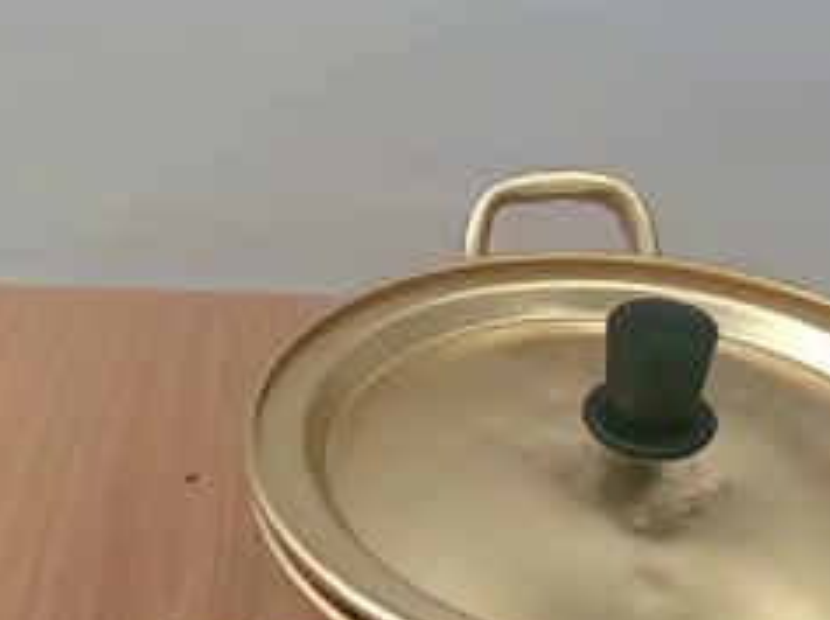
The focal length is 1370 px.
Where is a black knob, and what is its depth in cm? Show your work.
Pixel: (649, 415)
Endpoints: (649, 299), (649, 457)
Size in pixels = 457 - 299 = 158 px
Physical size ≈ 3.2 cm
Distance from the camera = focal length * physical size / size in pixels = 1370 * 3.2 / 158 = 27.7 cm
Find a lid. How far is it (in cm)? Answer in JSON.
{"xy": [635, 481], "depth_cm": 27.1}
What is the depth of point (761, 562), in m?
0.26
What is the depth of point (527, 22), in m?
0.45
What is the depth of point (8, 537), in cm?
36.8
